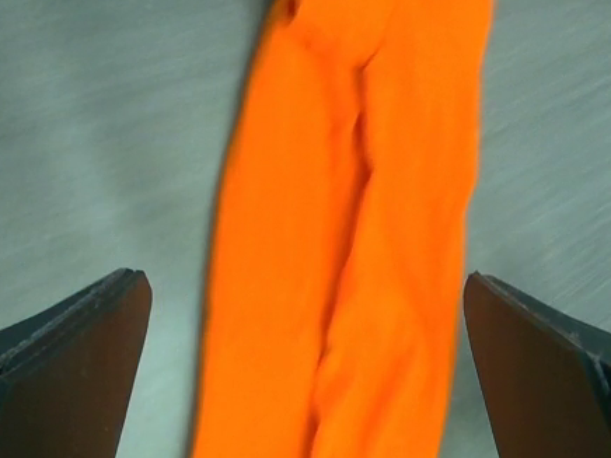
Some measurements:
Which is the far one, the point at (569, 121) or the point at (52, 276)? The point at (569, 121).
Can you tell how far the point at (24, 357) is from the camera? 3.5 inches.
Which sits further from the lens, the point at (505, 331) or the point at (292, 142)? The point at (292, 142).
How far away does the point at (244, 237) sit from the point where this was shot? 13.3 inches.
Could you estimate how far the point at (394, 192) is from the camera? 14.9 inches.
